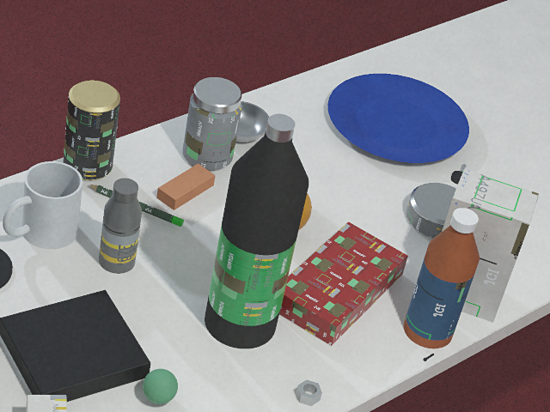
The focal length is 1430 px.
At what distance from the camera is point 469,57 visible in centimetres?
226.2

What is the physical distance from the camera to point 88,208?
1.854 meters

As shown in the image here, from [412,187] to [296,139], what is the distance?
17.9cm

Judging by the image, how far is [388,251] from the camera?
1.830 m

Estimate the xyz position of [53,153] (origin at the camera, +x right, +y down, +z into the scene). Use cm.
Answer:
(-44.2, -10.6, 285.8)

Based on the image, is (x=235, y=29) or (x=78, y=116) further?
(x=235, y=29)

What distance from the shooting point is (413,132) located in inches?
82.01

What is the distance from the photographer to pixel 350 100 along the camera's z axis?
6.912ft

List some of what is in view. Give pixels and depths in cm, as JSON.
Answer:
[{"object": "pencil", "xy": [144, 206], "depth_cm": 185.9}, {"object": "can", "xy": [430, 208], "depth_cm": 191.0}]

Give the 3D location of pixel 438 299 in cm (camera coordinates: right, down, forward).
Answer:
(19.5, 11.2, 170.7)

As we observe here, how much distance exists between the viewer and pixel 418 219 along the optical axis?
190.7 cm

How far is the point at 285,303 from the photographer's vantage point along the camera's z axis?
174.6cm

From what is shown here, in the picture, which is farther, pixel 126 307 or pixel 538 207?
pixel 538 207

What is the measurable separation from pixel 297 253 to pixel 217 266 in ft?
0.710

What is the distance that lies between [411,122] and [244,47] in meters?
1.196

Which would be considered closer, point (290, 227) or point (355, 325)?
point (290, 227)

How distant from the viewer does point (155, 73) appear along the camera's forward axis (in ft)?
10.217

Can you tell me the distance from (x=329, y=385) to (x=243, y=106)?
510mm
